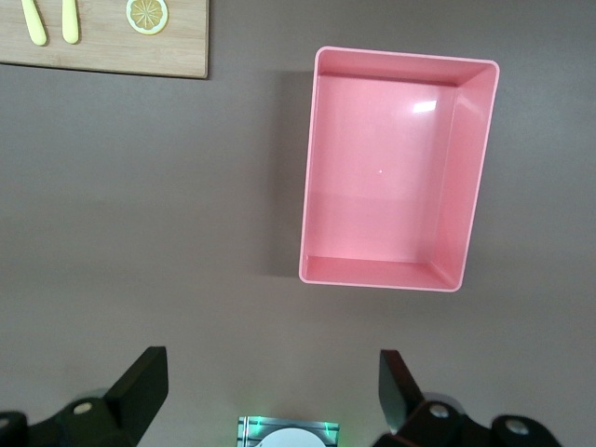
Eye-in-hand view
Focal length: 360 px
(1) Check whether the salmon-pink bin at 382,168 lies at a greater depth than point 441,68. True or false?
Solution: True
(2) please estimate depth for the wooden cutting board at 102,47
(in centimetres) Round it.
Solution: About 53 centimetres
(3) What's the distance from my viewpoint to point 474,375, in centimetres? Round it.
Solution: About 65 centimetres
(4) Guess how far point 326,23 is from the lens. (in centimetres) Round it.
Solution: About 53 centimetres
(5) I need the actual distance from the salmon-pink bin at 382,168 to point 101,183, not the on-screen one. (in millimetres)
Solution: About 456 millimetres
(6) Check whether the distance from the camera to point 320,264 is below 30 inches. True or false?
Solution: True
